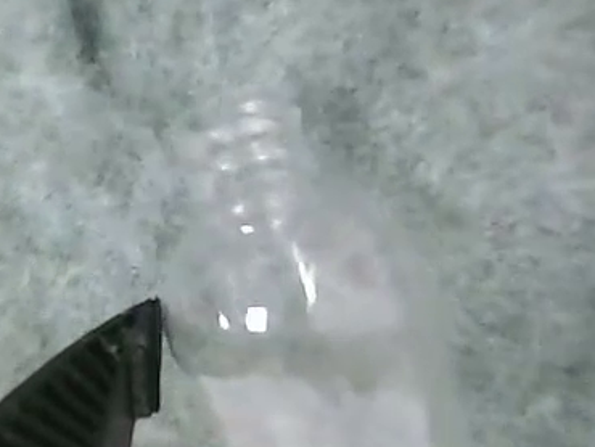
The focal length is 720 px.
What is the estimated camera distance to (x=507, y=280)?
0.14 metres

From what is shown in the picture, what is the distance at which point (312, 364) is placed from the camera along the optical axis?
0.485 feet

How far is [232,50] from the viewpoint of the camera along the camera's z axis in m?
0.12

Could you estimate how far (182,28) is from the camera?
120 mm

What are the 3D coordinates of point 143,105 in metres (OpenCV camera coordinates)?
(-0.027, -0.021, 0.126)

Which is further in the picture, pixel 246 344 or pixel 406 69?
pixel 246 344

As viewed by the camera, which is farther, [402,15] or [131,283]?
[131,283]

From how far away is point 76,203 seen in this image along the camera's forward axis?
0.14 m

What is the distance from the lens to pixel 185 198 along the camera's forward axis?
133 mm

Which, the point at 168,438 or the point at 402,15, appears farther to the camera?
the point at 168,438

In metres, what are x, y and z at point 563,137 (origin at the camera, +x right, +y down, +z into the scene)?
(0.044, -0.014, 0.125)

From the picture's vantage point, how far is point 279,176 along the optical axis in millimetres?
130

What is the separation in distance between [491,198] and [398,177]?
1.7 centimetres

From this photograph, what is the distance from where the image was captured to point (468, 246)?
0.13 metres

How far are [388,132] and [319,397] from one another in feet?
0.19

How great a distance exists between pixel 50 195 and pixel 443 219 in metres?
0.07

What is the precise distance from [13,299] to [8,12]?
58mm

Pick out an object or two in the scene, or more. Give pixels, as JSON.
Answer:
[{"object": "clear uncapped bottle", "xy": [296, 307]}]
